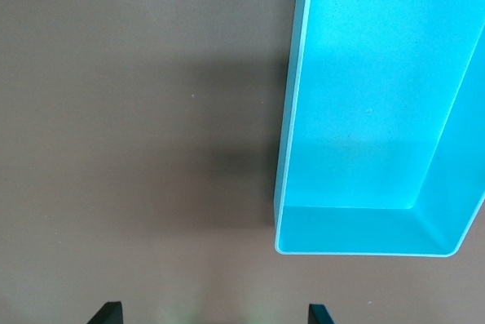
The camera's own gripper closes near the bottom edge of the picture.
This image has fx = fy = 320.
Q: The turquoise bin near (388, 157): left or right of the hand?
A: Right.
Q: 0.72 m forward along the gripper axis — would that still leave it short of the turquoise bin? Answer yes or no.
A: No.
Q: Which one, up or down in the camera frame, makes the tool point straight at the turquoise bin?
A: Up.
